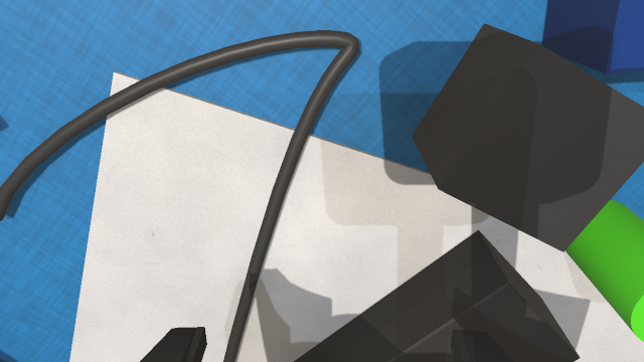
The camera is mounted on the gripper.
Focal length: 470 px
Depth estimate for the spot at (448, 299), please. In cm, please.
14.6cm
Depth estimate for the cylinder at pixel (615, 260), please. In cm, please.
13.3cm
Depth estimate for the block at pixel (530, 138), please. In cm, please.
10.8cm
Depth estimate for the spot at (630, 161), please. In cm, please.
11.0cm
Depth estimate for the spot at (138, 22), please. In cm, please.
13.4cm
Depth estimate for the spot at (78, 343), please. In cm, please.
18.3cm
